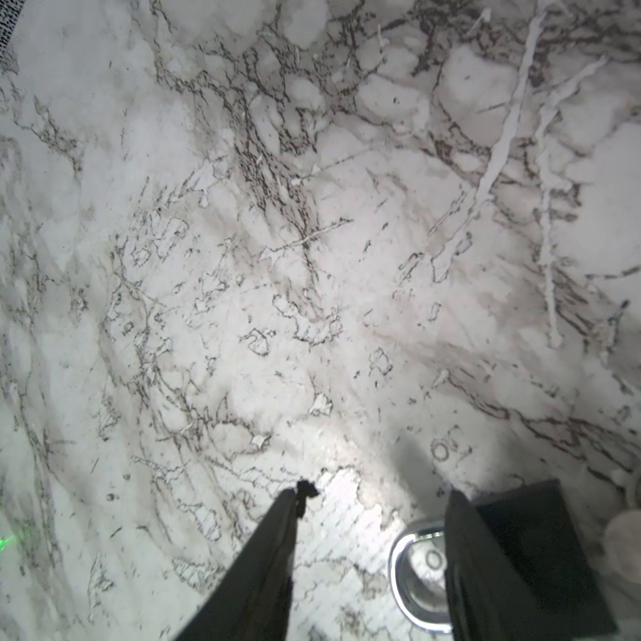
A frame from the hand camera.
If the gripper must move toward the pale key near [639, 546], should it shift right or left in the camera image?
(A) right
(B) left
A

When laying out callouts, which side of the black padlock near [537, 554], left or right, is nearer the gripper?
(A) right
(B) left
B

If I nudge the pale key near [639, 546] away from the black padlock near [537, 554], which way does it travel in the photo, right or left?
(A) right
(B) left
A

